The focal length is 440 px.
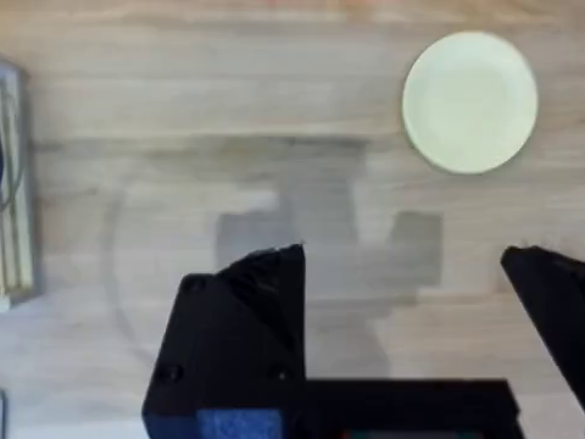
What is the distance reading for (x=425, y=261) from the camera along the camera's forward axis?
1.251 feet

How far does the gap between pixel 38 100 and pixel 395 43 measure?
0.30 meters

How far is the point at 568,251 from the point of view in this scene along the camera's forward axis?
15.19 inches

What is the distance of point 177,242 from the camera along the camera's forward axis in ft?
1.22

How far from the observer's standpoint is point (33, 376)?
1.220 feet

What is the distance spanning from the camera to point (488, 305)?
1.262 feet

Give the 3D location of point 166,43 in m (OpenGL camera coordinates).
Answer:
(-0.103, 0.144, -0.367)

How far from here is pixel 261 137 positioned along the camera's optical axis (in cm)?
37.2

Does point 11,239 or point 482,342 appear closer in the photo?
point 11,239

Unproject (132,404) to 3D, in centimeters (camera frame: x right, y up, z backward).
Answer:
(-13.5, -15.5, -37.6)

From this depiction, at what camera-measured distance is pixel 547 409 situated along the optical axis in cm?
38.9

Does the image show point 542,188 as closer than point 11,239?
No

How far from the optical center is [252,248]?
0.38m

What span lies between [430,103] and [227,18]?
0.18 meters

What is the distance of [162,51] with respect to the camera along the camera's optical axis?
1.204 ft

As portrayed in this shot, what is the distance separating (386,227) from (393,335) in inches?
3.71

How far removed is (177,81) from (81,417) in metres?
0.29

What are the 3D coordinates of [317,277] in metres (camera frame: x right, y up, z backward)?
(0.021, -0.049, -0.377)

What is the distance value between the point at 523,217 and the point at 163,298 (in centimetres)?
31.7

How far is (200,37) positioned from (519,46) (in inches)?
10.66
